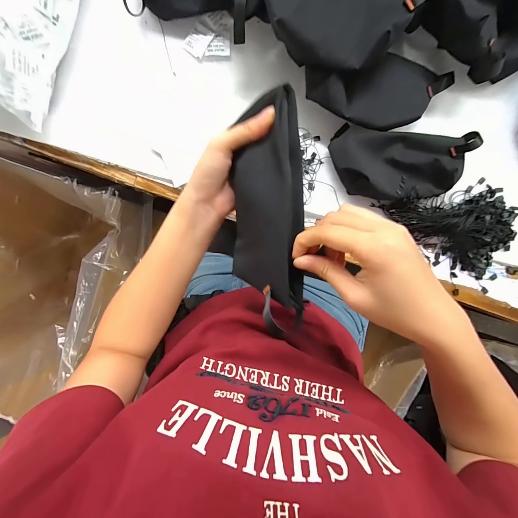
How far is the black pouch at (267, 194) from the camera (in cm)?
24.5
